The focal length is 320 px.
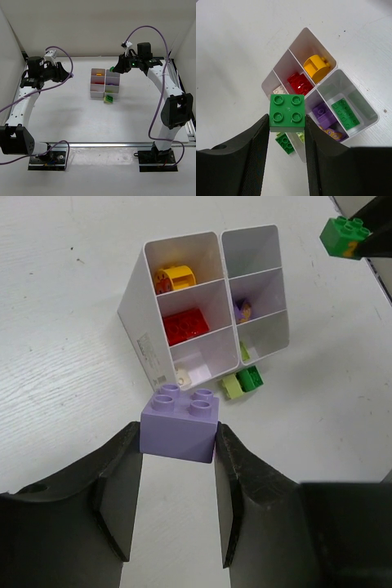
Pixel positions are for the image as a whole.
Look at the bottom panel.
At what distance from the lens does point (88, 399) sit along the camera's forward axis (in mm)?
386

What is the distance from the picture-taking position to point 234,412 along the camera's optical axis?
0.472 m

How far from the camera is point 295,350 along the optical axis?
55.4cm

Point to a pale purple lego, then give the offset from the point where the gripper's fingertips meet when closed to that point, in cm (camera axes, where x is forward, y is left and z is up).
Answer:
(180, 417), offset (-1.7, -0.2, 0.8)

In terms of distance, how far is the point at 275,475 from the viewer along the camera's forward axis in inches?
3.41

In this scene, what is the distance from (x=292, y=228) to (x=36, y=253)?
18.58 inches

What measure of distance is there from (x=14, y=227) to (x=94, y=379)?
0.216 m

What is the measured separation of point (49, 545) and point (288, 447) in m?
0.479

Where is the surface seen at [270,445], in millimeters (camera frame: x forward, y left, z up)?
(485, -113, -81)

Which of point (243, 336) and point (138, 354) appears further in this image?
point (243, 336)

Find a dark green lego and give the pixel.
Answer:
[250,378]

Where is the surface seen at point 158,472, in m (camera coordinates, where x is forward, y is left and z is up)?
(0.402, 0.047, -0.101)

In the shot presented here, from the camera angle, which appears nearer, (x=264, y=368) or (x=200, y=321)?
(x=200, y=321)

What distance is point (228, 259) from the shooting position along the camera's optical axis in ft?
1.437

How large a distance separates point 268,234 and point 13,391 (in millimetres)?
364

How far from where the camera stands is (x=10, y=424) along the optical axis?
0.344 metres

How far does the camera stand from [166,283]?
0.366 meters

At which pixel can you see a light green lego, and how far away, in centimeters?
[232,386], 44.8 centimeters

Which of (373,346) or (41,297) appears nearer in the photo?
(41,297)

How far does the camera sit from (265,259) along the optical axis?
43.3 cm
